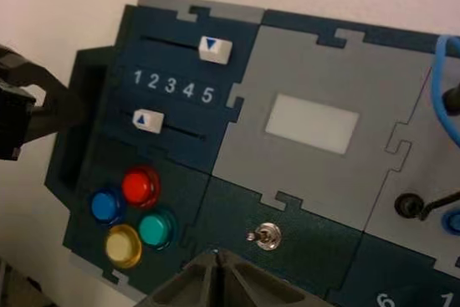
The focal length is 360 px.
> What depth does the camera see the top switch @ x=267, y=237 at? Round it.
approximately 9 in
